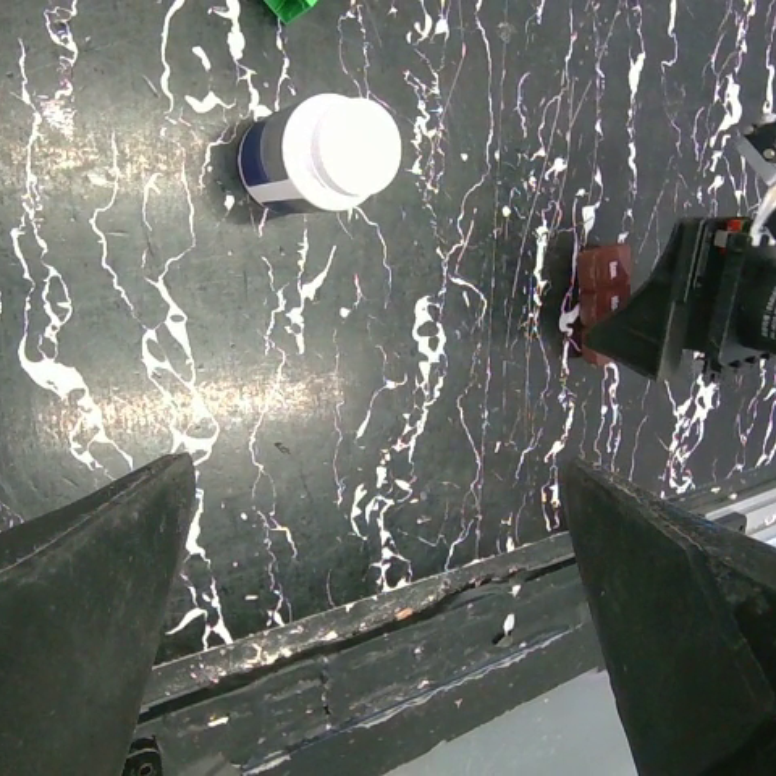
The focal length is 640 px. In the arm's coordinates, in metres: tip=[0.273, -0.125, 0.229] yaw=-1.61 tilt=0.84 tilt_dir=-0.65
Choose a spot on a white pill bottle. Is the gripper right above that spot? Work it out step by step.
White pill bottle: pixel (320, 154)
Going straight down, the gripper lands at: (156, 351)
Offset right in the image ≈ 0.050 m
Offset up in the image ≈ 0.089 m
Image right, in the arm's axes = (cos(yaw), sin(yaw)) = (cos(-1.61), sin(-1.61)) = (-0.039, -0.999)
Image up, in the arm's axes = (-sin(yaw), cos(yaw)) = (0.999, -0.039)
Move = offset right × image right + offset up × image up = 0.050 × (-0.039, -0.999) + 0.089 × (0.999, -0.039) = (0.087, -0.053) m
New position = tip + move = (0.273, -0.125) + (0.087, -0.053) = (0.360, -0.178) m
Distance to move = √(0.087² + (-0.053)²) = 0.102 m
Lined up (within 0.02 m)? 0.102 ≥ 0.02, so no
